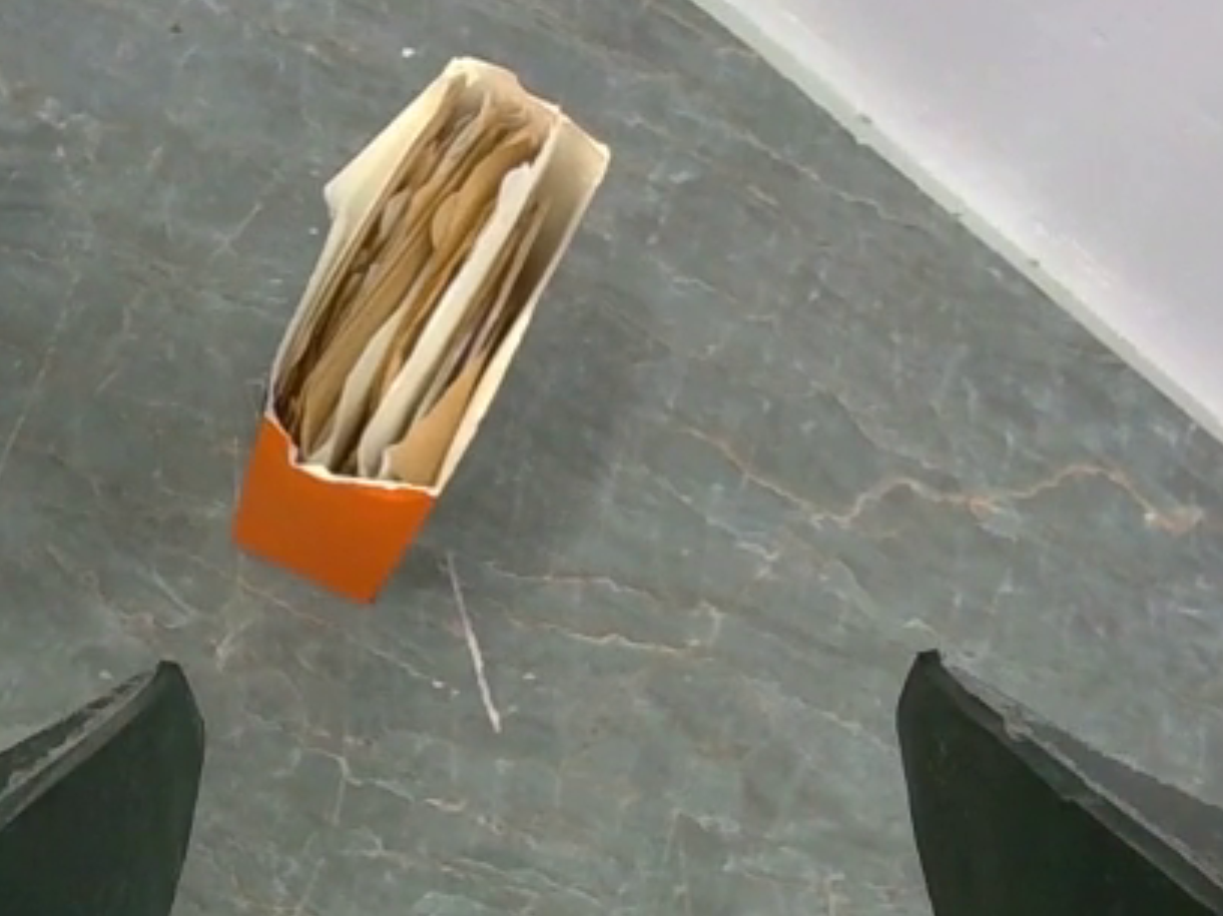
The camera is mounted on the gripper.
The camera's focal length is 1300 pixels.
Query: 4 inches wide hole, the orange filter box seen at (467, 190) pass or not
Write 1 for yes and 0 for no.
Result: 1
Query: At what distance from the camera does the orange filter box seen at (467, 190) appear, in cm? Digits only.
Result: 38.9
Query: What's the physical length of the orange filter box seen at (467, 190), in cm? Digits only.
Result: 17.6
